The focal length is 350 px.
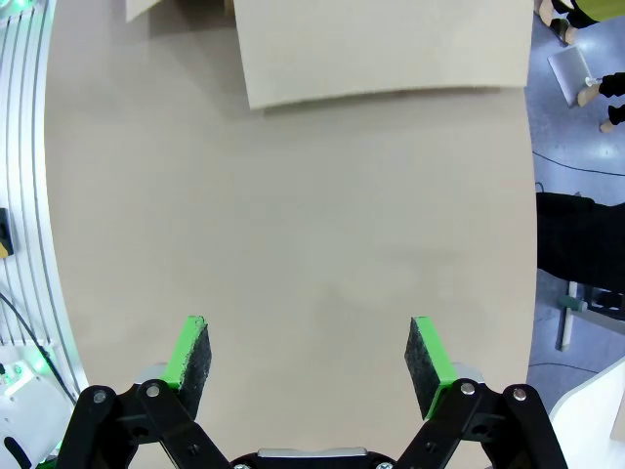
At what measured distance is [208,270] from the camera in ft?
1.144

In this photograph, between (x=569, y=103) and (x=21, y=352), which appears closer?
(x=21, y=352)

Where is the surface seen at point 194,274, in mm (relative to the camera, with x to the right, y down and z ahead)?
(-121, 33, 347)

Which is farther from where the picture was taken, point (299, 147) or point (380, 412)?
point (380, 412)

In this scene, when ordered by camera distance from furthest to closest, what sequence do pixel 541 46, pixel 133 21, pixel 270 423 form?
pixel 541 46
pixel 270 423
pixel 133 21

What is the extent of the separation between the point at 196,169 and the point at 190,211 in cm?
4.2

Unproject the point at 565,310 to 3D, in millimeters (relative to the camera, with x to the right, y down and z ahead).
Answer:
(1360, 366, 1537)

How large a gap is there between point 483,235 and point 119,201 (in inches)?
16.35

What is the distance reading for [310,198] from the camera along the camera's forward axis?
350mm

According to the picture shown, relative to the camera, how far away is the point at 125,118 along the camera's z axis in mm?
314

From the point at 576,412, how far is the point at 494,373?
33.2 centimetres

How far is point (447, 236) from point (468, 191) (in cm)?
6.0

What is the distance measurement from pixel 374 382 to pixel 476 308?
158mm

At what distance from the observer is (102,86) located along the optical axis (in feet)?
0.998

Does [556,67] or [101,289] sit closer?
[101,289]

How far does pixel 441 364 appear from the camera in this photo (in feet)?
0.356

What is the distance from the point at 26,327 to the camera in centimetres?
43.4

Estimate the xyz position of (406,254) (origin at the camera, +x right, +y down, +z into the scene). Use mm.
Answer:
(103, 14, 381)

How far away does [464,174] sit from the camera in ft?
1.242

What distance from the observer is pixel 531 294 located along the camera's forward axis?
1.402ft

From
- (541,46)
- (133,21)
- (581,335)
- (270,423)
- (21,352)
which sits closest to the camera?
(133,21)

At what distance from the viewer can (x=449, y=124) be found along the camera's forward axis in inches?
14.58

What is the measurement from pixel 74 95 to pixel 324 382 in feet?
1.413
